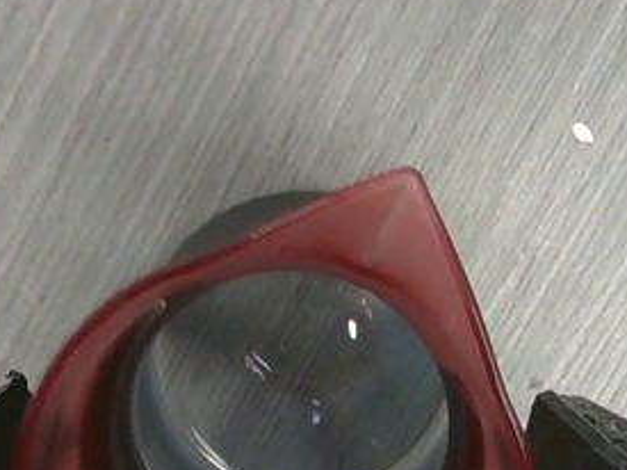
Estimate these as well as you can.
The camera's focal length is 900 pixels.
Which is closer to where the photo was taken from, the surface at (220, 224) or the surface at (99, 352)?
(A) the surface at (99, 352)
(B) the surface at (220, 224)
A
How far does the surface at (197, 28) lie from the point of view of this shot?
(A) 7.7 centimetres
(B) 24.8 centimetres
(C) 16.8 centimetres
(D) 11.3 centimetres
B
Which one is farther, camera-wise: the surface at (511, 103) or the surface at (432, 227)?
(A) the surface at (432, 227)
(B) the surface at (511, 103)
B
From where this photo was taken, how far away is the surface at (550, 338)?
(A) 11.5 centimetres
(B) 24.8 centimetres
B
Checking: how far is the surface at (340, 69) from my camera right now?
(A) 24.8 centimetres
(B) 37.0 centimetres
A
